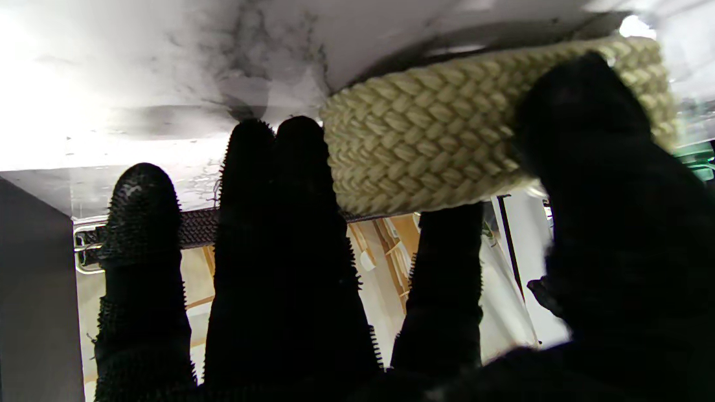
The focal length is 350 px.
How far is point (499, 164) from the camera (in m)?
0.082
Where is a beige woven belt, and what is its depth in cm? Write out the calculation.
Location: (416, 124)
Edges: (484, 54), (513, 188)
Size in the image = √((513 − 484)² + (188 − 54)²) = 137 px
Physical size ≈ 3.2 cm
Distance from the camera = focal length × physical size ÷ size in the image = 350 × 3.2 ÷ 137 = 8.2 cm
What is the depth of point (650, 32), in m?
0.110
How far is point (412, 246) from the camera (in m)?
1.045
